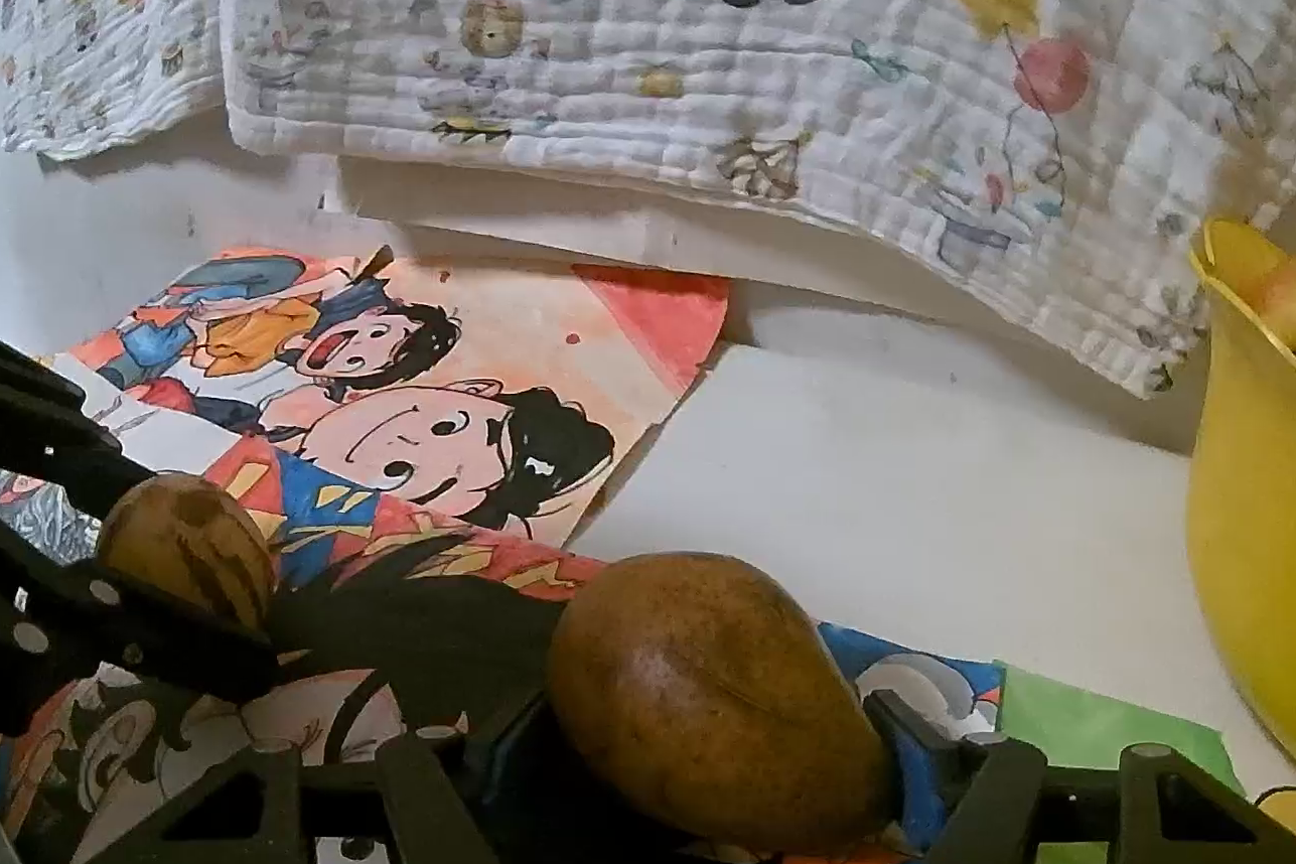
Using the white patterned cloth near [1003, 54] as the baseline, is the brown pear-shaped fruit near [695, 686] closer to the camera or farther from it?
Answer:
closer
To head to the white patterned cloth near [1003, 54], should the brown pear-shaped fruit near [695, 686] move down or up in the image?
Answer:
up
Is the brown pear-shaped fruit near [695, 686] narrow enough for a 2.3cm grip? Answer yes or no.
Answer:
no
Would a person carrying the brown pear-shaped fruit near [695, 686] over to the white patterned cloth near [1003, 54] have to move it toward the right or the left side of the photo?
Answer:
right
